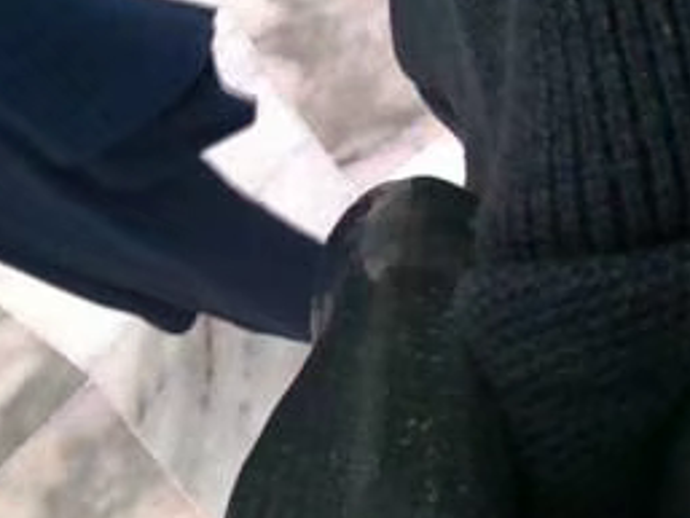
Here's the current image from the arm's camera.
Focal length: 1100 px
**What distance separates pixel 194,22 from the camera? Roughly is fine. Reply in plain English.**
467 millimeters or so.

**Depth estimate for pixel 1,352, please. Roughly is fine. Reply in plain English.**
Looks like 1225 millimeters.

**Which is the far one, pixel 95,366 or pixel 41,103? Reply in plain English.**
Farther: pixel 95,366

